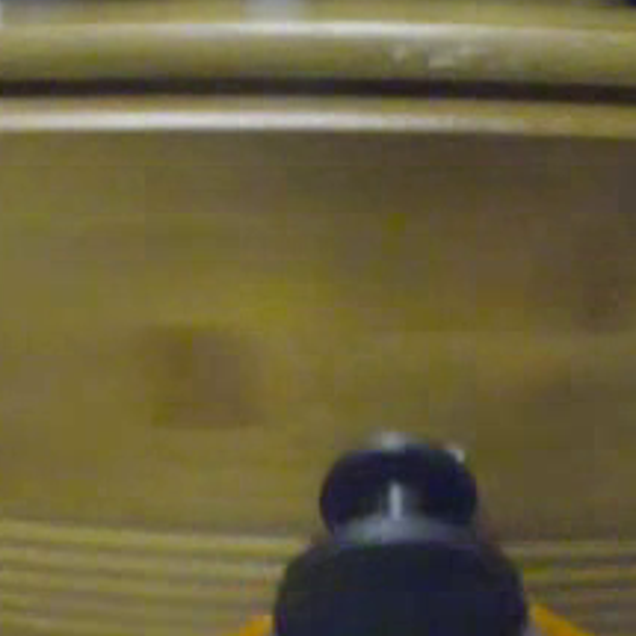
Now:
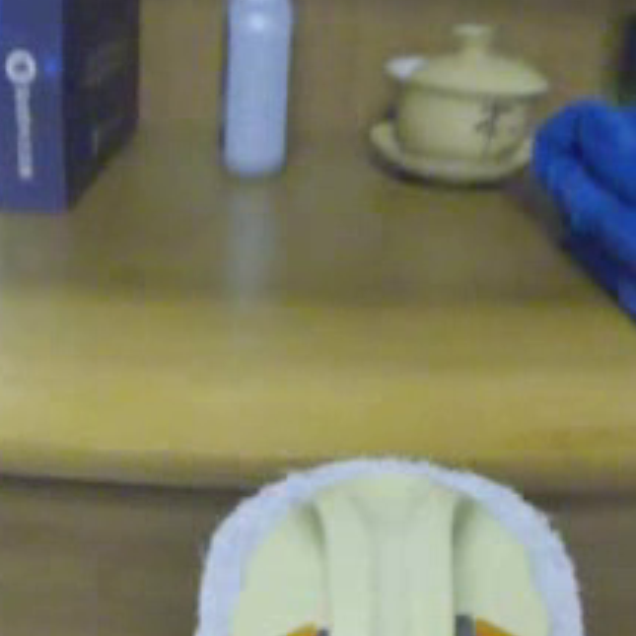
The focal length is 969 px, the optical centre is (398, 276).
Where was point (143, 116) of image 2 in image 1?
out of view
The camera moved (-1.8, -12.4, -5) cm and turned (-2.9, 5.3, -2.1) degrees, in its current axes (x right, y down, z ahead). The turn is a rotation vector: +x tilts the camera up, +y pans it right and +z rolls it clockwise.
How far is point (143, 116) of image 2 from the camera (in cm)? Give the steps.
In image 1: out of view, so can't triangulate
Estimated depth ~ 53.4 cm
